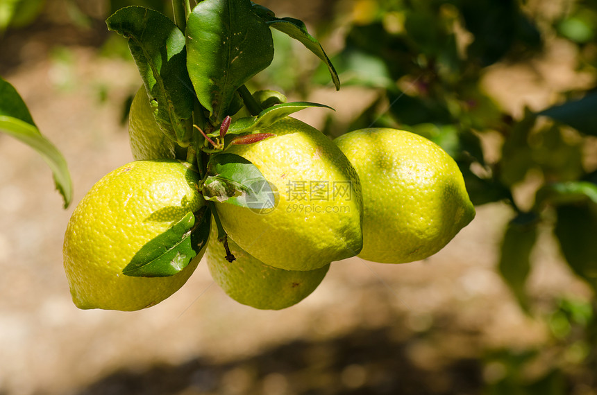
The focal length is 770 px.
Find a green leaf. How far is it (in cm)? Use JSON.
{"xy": [159, 67], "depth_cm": 31.0}
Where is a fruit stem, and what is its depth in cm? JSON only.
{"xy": [221, 233], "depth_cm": 33.4}
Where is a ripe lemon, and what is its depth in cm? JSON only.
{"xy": [299, 200], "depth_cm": 31.9}
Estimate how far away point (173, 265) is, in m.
0.309
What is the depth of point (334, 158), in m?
0.330
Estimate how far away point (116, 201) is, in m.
0.321
